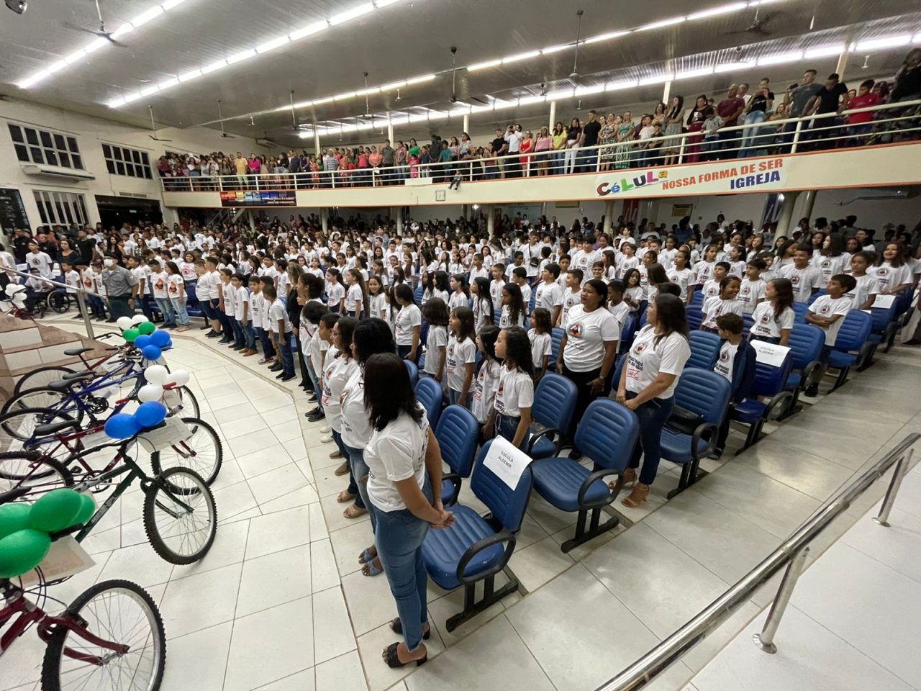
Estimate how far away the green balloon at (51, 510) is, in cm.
127.8
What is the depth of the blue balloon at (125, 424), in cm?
196.6
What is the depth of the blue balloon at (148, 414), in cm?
201.8
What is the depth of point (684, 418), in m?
2.980
